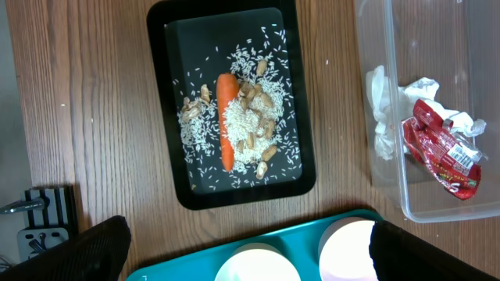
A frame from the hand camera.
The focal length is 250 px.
where is the carrot relative to the camera? answer as x, y, z in centimetres, using x right, y up, z forward.
(-3.1, 6.2, 33.0)
xyz of the red wrapper relative to the camera, in centimetres, axes x right, y up, z forward.
(23.1, -0.9, 30.4)
